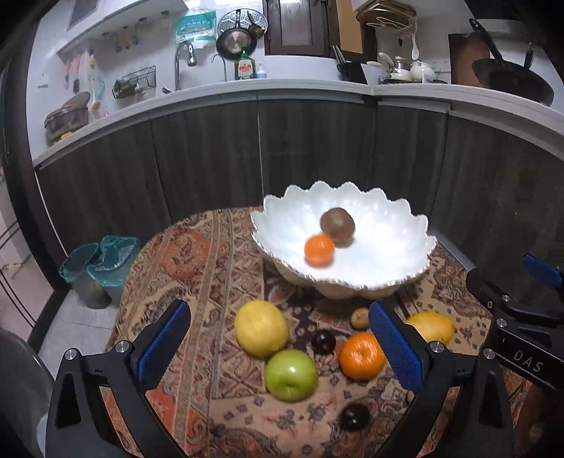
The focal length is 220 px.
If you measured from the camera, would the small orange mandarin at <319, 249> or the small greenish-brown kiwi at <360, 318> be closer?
The small greenish-brown kiwi.

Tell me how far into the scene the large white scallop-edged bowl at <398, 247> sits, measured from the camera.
Approximately 0.323 m.

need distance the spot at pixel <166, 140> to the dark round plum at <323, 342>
Approximately 0.792 m.

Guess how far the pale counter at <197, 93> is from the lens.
Approximately 0.566 m.

